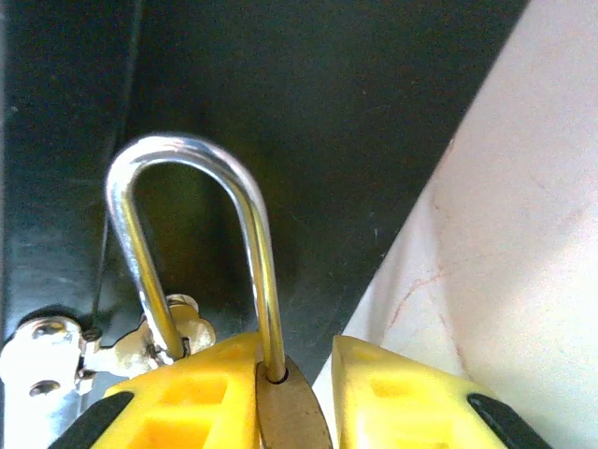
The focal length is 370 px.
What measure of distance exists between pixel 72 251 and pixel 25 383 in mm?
39

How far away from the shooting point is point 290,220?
84mm

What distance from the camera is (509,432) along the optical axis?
0.055 m

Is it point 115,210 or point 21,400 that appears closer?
point 115,210

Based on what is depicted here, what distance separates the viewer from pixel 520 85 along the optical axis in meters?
0.073

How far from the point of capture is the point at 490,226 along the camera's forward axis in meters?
0.077

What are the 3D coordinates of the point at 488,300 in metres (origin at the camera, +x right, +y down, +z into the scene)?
(0.040, 0.016, 0.076)

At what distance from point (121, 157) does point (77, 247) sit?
0.025m

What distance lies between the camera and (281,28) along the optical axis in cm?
6.1

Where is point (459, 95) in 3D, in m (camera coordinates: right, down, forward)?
(0.035, -0.028, 0.078)

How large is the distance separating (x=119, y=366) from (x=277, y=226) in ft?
0.162

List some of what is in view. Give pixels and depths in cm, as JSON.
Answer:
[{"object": "padlock", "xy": [182, 150], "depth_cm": 6.0}, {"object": "silver hasp", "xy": [56, 351], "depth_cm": 8.3}]

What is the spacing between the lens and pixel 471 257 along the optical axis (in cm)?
8.0

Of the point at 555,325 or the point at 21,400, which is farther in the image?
the point at 21,400

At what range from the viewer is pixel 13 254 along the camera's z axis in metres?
0.071

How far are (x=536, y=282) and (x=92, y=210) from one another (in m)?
0.086

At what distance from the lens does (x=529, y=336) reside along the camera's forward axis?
0.227 feet
